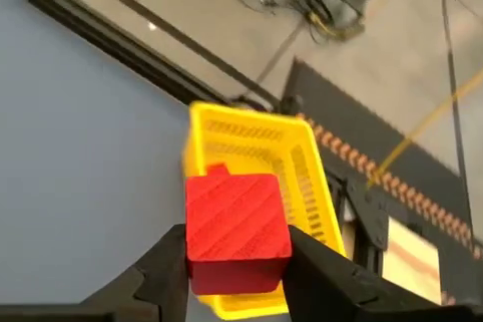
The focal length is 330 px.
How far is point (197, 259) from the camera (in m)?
0.089
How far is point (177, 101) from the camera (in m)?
0.323
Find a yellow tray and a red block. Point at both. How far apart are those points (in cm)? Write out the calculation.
Yellow tray: at (261, 141), depth ≈ 29.0 cm
Red block: at (237, 241), depth ≈ 9.2 cm
Offset in the image plane ≈ 6.8 cm
Depth offset = 29.0 − 9.2 = 19.8 cm
Total distance = √(offset in the image plane² + depth offset²) = √(6.8² + 19.8²) = 20.9 cm
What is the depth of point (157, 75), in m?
0.313
